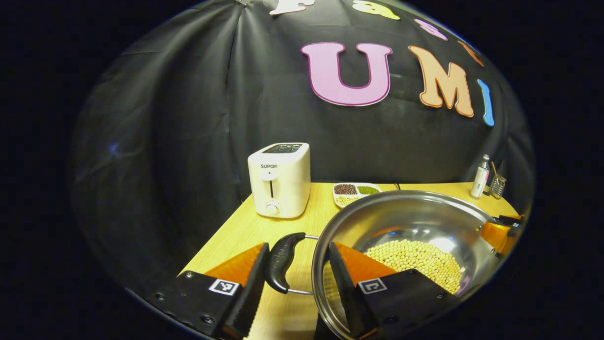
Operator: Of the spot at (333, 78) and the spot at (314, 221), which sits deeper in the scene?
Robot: The spot at (333, 78).
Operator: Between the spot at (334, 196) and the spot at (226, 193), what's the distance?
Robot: 387 millimeters.
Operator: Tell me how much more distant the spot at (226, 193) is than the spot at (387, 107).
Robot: 96 millimeters.
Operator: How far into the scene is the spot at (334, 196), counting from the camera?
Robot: 433 millimeters.
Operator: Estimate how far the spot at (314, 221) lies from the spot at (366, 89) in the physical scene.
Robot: 486 millimeters.
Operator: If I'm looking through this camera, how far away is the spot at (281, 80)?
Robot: 467 millimeters.
